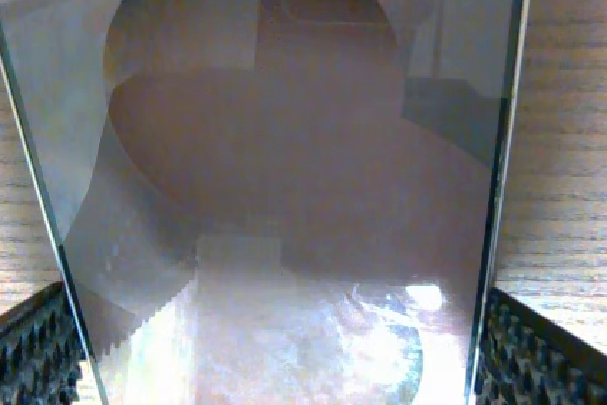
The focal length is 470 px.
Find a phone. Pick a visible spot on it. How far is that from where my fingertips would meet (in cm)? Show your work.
Where the fingertips would meet: at (281, 312), depth ≈ 9.5 cm
Phone: at (259, 39), depth ≈ 7.7 cm
Forward = object depth - fingertip depth = 7.7 - 9.5 = -1.8 cm
Right of the fingertips ≈ -0.4 cm
Down from the fingertips ≈ -5.1 cm
Distance = √(forward² + right² + down²) = √((-1.8)² + (-0.4)² + (-5.1)²) = 5.4 cm
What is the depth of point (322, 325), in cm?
9.7
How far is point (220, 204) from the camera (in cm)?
8.8
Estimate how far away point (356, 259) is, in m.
0.091
